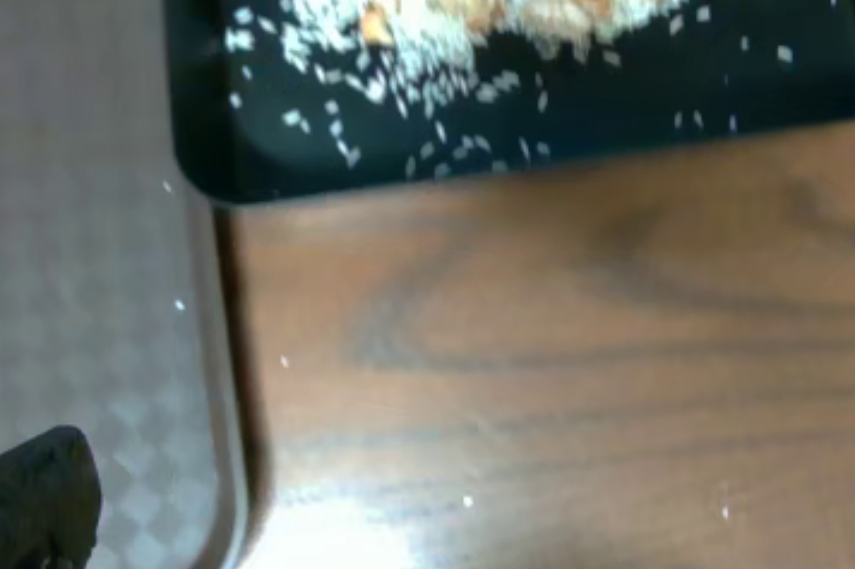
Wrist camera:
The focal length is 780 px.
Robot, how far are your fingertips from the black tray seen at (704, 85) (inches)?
Roughly 9.5 inches.
